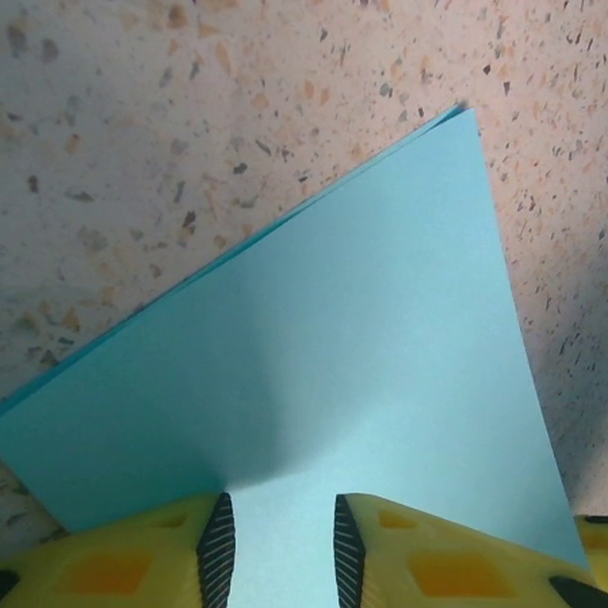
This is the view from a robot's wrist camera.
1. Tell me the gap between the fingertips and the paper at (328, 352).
3.1cm
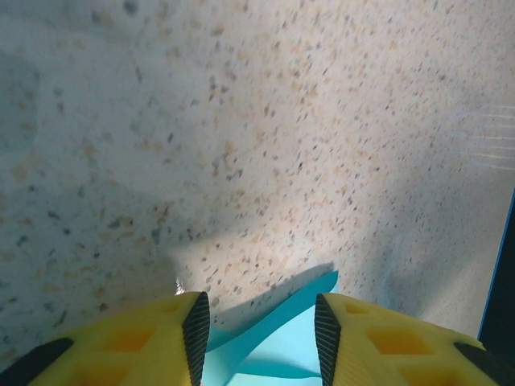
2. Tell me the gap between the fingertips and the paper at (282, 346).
5.4cm
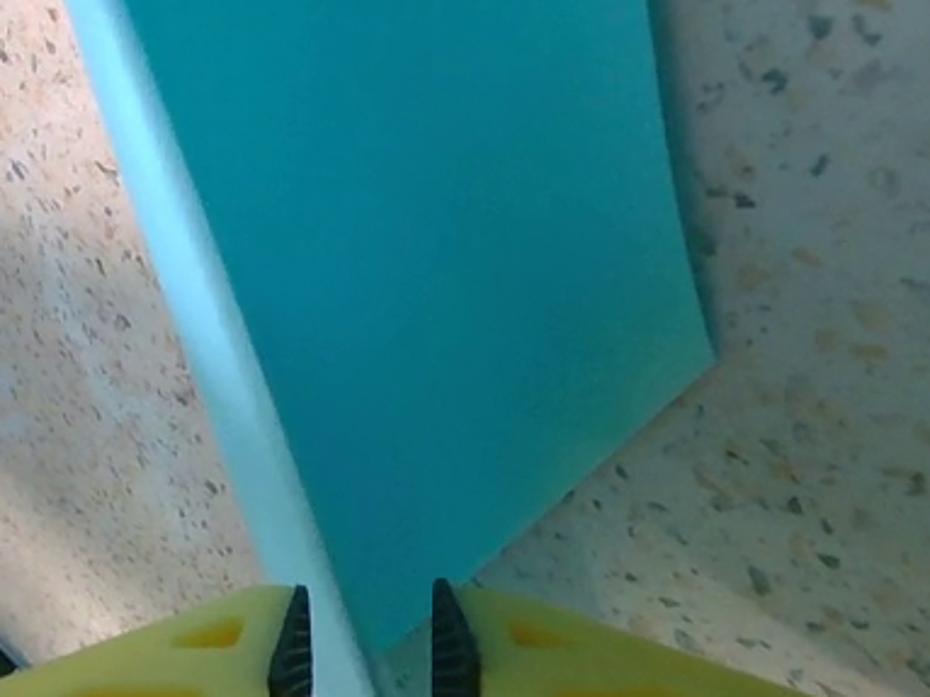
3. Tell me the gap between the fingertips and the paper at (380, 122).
5.2cm
